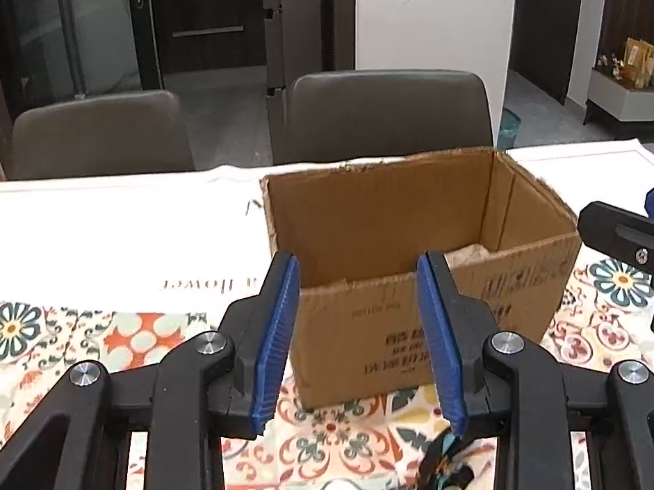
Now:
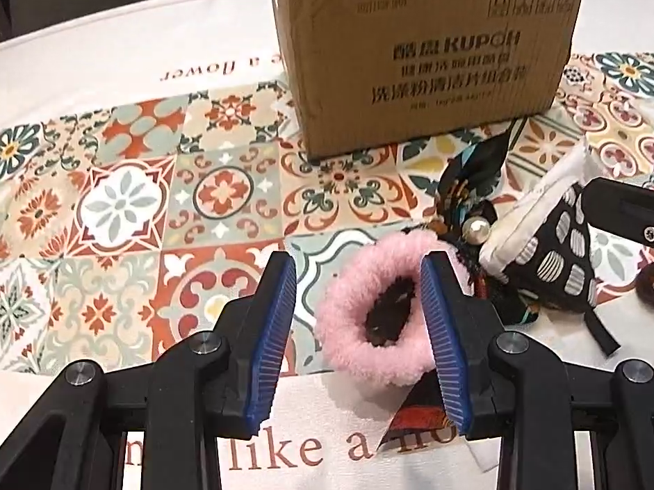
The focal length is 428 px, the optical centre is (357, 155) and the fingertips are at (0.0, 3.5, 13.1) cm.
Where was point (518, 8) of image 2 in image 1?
[511, 288]
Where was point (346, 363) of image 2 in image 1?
out of view
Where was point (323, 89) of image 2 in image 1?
[318, 367]
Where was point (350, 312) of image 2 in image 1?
out of view
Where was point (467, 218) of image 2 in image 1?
[444, 487]
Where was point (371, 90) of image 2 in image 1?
[363, 366]
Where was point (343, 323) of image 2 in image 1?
out of view
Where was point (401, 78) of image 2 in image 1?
[392, 356]
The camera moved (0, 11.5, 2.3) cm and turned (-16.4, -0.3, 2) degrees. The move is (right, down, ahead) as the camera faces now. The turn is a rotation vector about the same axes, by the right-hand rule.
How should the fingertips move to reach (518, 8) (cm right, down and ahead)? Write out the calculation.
Same point in image 1: (511, 288)
Lens distortion: too large to triangulate
Estimated depth ≈ 28.3 cm
Right of the camera ≈ 11.7 cm
Down from the camera ≈ -10.6 cm
From the fingertips = (right, down, depth) - fingertips = (11.7, -10.6, 28.3) - (0.0, 3.5, 13.1) = (11.7, -14.1, 15.2) cm
If I closed now, would that point be between the fingertips? no
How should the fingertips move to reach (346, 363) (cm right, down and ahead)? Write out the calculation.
Same point in image 1: out of view, so can't triangulate
Estimated depth ≈ 18.4 cm
Right of the camera ≈ -0.5 cm
Down from the camera ≈ 9.8 cm
From the fingertips = (right, down, depth) - fingertips = (-0.5, 9.8, 18.4) - (0.0, 3.5, 13.1) = (-0.5, 6.3, 5.3) cm
If I closed now, would that point be between the fingertips? no
